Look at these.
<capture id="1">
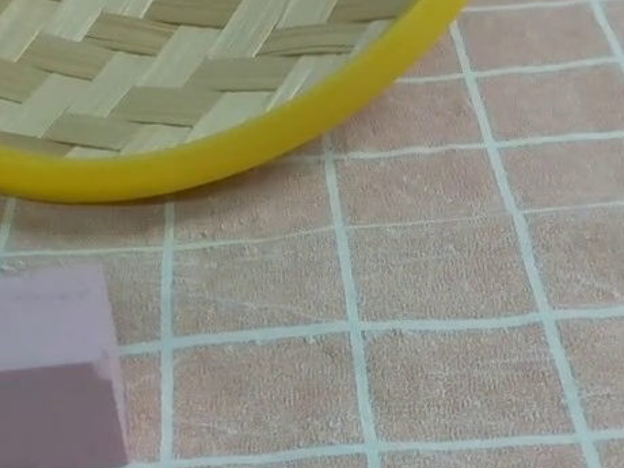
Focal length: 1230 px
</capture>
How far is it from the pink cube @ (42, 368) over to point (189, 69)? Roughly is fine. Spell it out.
Fifteen centimetres
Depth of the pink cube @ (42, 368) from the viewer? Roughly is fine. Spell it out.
Twenty-six centimetres
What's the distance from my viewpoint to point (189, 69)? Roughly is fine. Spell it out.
Thirty-nine centimetres
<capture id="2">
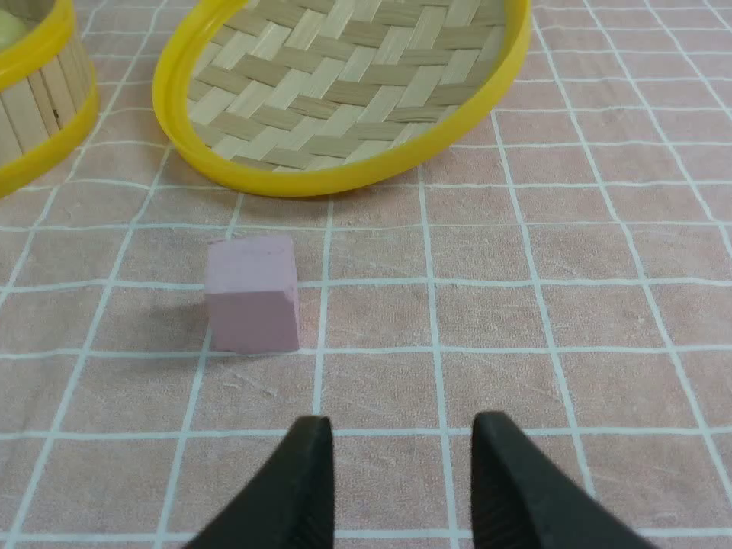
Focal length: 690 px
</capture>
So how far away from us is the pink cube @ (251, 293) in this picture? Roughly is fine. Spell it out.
Twenty-six centimetres
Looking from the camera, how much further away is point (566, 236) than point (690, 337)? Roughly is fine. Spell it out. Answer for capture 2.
Five centimetres
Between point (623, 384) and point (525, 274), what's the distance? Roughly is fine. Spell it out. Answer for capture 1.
Four centimetres
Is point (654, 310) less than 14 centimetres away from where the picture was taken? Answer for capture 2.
No
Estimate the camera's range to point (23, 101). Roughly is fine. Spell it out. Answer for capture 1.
Forty centimetres
